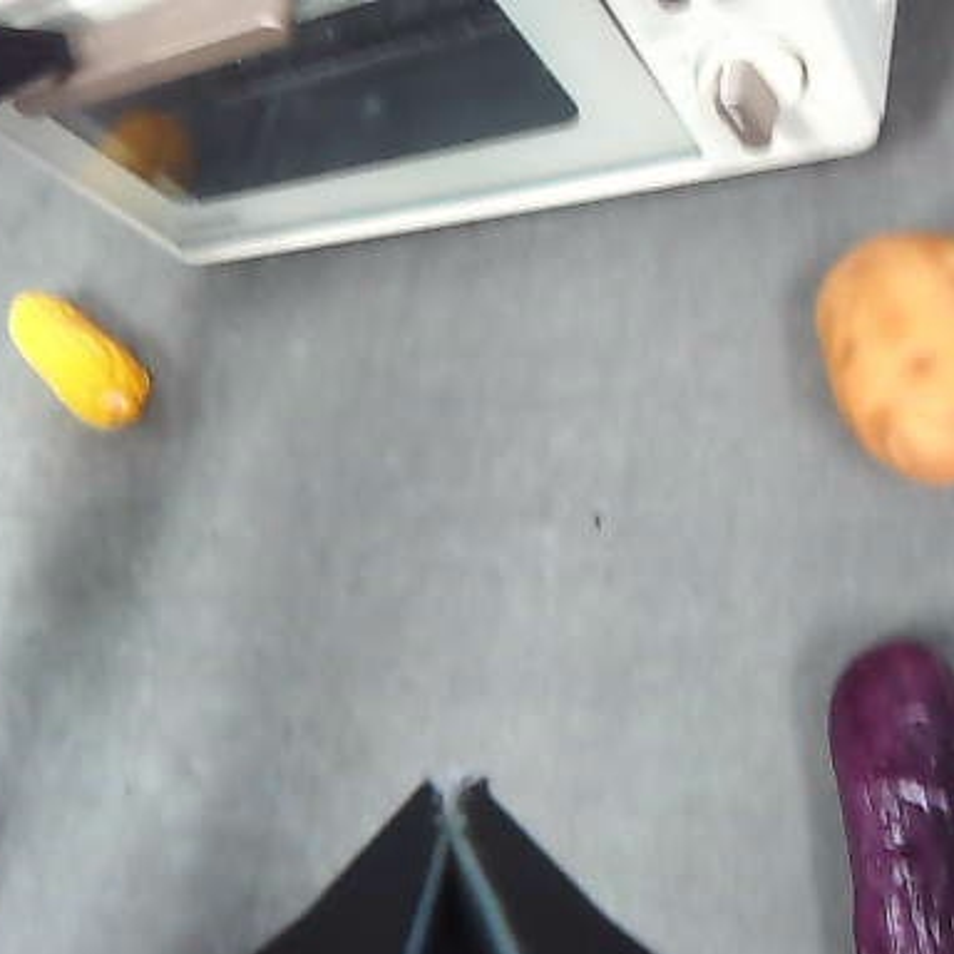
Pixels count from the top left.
If I want the jaws centered on the potato at (922, 321) vertically in the wrist view, how far up or down do I go? 24 millimeters up in the wrist view.
Estimate the distance between the camera and the potato at (922, 321). It's 355 millimeters away.
What's the sideways correction so the jaws line up with the potato at (922, 321)? Approximately 147 millimeters right.
How far is it from the fingertips to the dark purple long vegetable at (905, 731)? 246 millimeters in a straight line.
